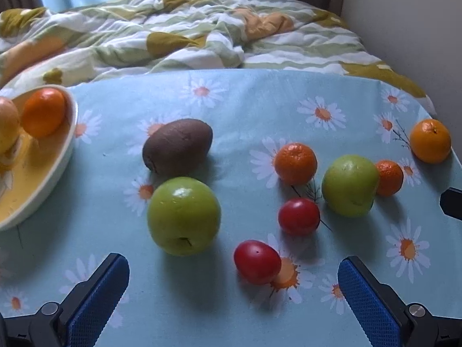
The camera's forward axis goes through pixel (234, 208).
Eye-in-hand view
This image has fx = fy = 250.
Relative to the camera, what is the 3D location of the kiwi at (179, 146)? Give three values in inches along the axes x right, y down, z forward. (-1.8, -1.2, 7.7)
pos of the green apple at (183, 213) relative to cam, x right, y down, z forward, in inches (-1.2, 0.7, 5.9)
